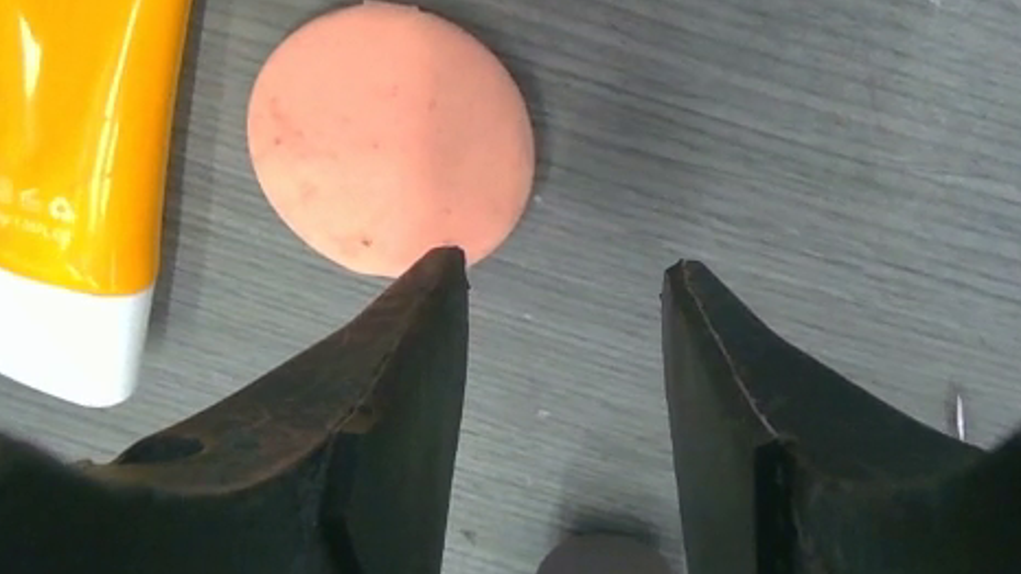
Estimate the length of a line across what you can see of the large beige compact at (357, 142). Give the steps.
Physical size ~ 5.2 cm
Edges: (252, 161), (526, 114)
Size in the image = sqrt((526 - 252)**2 + (161 - 114)**2) = 278 px
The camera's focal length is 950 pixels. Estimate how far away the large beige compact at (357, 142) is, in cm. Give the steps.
Depth = focal length * physical size / size in the image = 950 * 5.2 / 278 = 17.8 cm
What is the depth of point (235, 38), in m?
0.172
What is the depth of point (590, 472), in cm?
20.3
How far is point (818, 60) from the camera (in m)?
0.164
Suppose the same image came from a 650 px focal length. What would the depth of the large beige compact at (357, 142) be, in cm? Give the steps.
Depth = focal length * physical size / size in the image = 650 * 5.2 / 278 = 12.2 cm
